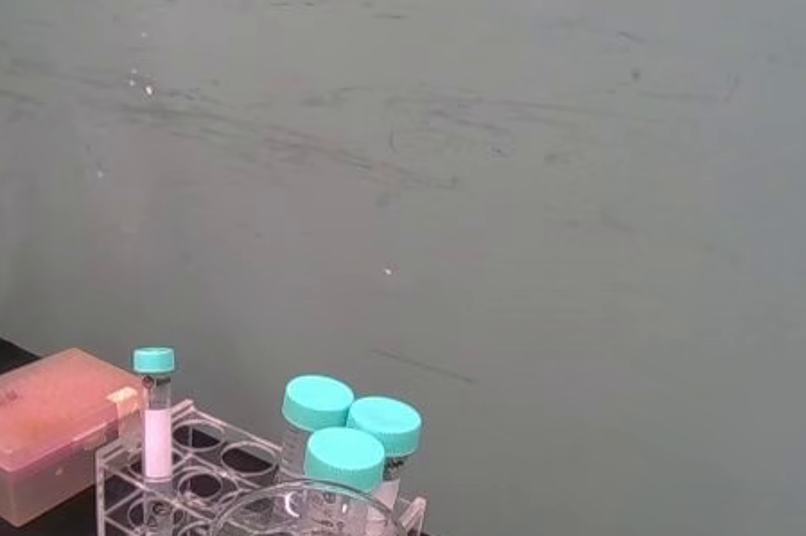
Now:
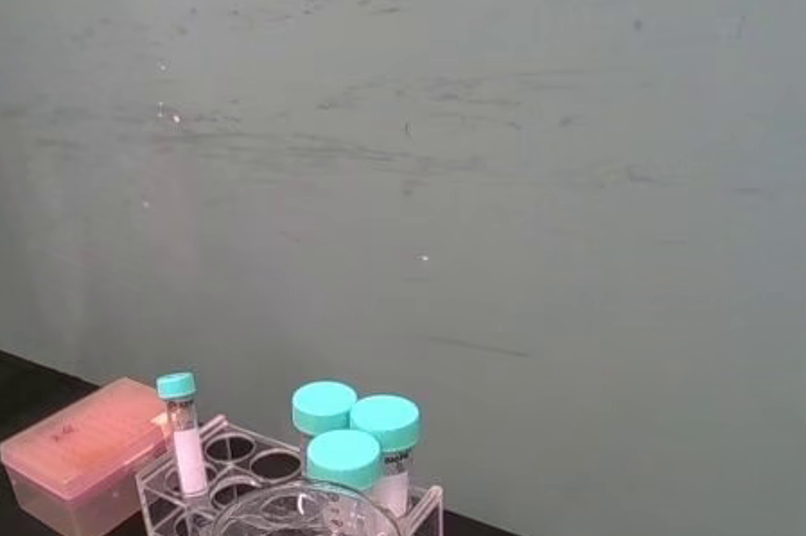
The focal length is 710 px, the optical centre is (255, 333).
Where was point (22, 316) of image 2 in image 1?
out of view
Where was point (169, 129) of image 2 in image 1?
[139, 100]
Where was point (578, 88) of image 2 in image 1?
[569, 125]
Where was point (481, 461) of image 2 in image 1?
[410, 481]
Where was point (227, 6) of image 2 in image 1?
out of view
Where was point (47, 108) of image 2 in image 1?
[6, 56]
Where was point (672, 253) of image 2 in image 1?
[631, 299]
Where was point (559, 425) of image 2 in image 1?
[493, 453]
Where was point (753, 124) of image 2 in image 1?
[726, 187]
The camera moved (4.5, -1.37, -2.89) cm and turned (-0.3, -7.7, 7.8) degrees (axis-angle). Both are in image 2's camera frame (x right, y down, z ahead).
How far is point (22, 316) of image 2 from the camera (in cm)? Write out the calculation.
Match in image 1: out of view, so can't triangulate
Depth by eye ≈ 130.3 cm
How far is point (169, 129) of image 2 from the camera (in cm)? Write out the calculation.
Match in image 1: (139, 100)
Lens distortion: small
Without the rotation = (139, 100) rotated by (0.3, 7.7, -7.8) degrees = (205, 111)
Shift in x = 205 - 169 = 36 px
Pixels from centre = 205 - 255 = -50 px
Depth = (focal length * move right - pixels from centre * move ahead) / shift = (710 * 4.5 - (-50) * (-2.89)) / 36 = (3195 - 144.5) / 36 = 3050.5 / 36 = 84.7 cm
